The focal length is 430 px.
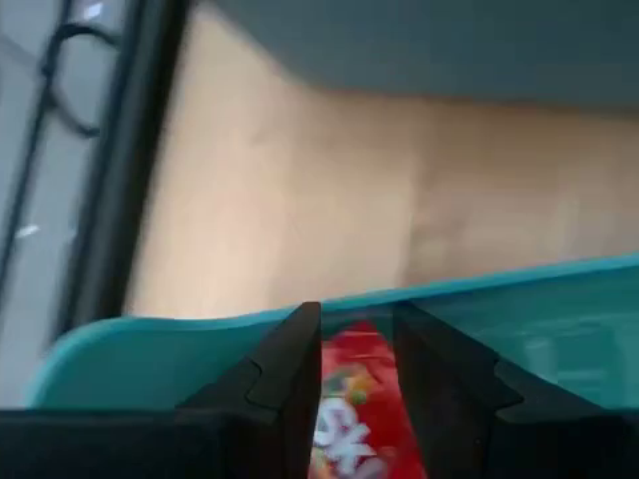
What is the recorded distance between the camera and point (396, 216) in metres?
0.158

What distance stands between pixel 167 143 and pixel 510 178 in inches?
5.60

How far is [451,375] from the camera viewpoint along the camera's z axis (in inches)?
2.72

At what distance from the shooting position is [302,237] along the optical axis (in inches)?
6.58

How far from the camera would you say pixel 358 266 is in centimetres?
15.9

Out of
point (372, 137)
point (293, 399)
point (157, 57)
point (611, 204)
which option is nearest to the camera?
point (293, 399)

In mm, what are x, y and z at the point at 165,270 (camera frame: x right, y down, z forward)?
(-64, 13, 181)

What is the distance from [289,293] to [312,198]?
1.48 inches

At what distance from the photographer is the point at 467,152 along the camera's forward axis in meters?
0.155

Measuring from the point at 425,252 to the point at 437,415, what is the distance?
3.28 inches

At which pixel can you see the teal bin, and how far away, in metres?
(590, 331), 0.130 metres

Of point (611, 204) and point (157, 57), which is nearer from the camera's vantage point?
point (611, 204)

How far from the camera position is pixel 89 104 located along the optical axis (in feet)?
0.671

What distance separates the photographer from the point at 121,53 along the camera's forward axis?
18.9 centimetres

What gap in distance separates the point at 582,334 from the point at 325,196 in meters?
0.098

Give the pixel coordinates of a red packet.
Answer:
(350, 407)

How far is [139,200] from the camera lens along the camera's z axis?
18.8 cm

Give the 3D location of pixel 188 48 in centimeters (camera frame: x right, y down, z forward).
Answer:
(-5.9, -8.7, 19.7)
